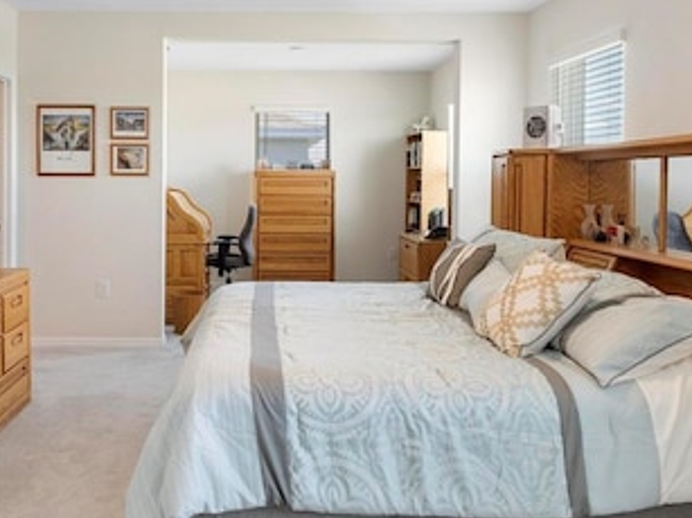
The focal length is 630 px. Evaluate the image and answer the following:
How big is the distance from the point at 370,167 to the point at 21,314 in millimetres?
4593

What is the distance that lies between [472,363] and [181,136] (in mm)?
5449

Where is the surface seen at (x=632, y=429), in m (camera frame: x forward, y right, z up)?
(1.96, 0.77, -0.46)

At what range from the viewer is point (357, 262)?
7310 millimetres

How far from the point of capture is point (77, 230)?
4533 millimetres

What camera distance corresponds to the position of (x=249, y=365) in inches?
78.0

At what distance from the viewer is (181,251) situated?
17.5 feet

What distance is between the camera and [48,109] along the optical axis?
14.3 ft

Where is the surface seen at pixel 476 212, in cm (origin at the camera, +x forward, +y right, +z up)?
(487, 93, 37)

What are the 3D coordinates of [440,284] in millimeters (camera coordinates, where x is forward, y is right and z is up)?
(3170, 431, -107)

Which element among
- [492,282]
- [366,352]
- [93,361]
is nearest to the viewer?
[366,352]

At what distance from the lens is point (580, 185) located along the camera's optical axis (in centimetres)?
364

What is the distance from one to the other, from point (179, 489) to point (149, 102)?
3.41 metres

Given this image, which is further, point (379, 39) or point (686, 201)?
point (379, 39)

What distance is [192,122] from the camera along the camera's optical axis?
6808 millimetres

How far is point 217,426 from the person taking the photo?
181 centimetres

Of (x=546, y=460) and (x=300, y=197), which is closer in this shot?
(x=546, y=460)

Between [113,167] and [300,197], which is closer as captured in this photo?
[113,167]

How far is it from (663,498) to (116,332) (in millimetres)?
3743

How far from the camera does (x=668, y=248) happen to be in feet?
9.87

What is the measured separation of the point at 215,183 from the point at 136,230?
2.45m

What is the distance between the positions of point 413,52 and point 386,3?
169cm

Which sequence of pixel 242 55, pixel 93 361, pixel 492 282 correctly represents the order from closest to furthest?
pixel 492 282, pixel 93 361, pixel 242 55
